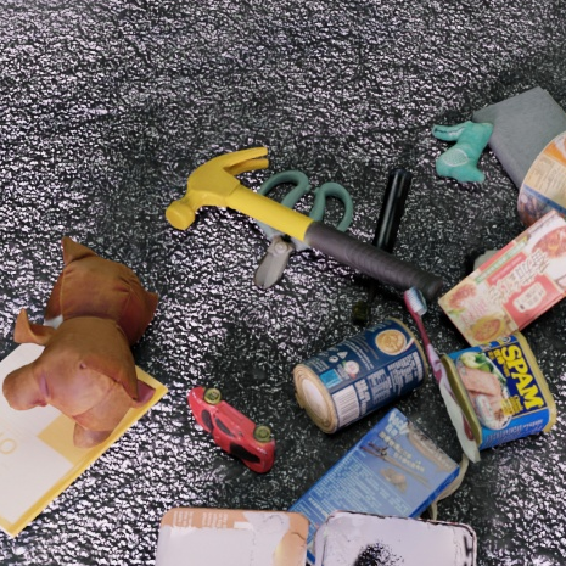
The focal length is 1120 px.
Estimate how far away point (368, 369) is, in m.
1.042
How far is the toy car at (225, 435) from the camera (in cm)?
104.8
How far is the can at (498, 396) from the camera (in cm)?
109.1
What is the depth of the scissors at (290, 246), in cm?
121.1
